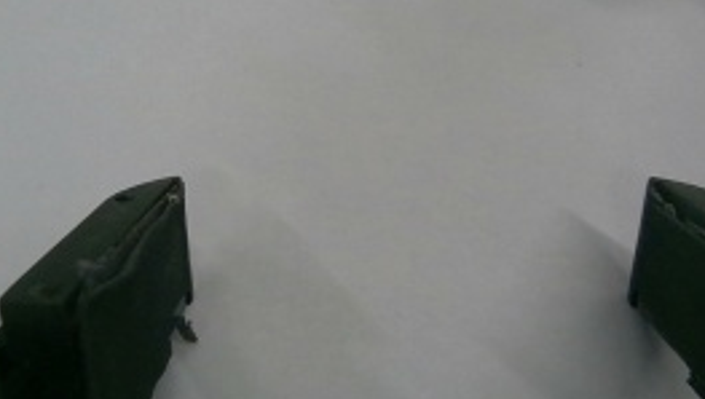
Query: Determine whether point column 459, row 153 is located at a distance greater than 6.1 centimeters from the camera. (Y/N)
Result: Y
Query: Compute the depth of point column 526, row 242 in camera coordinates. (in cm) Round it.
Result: 11 centimeters or so.
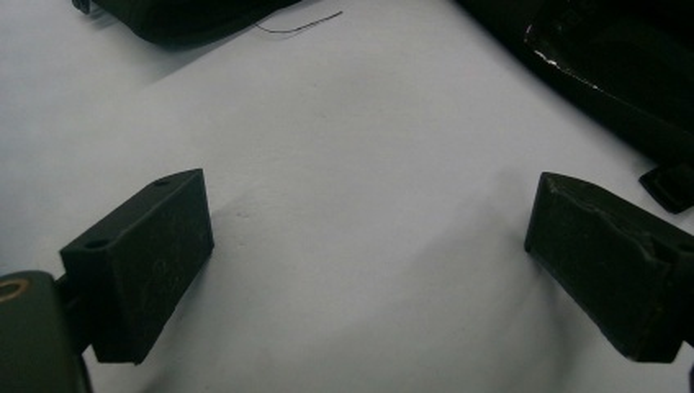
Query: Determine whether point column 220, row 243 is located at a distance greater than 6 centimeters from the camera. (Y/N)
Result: Y
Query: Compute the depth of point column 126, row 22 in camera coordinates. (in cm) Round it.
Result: 12 centimeters or so.
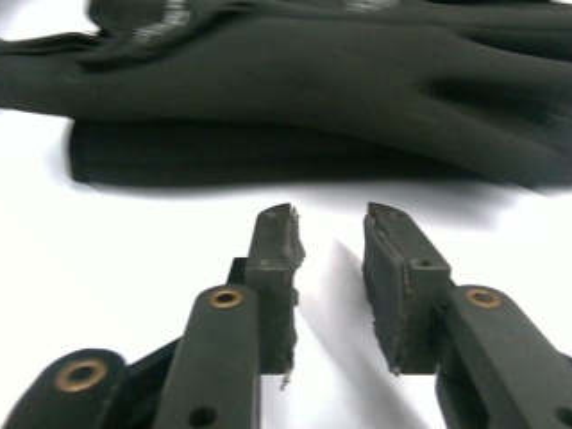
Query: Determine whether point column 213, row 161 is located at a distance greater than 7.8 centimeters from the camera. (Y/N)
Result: Y
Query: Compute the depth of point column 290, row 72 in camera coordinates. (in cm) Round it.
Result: 10 centimeters or so.
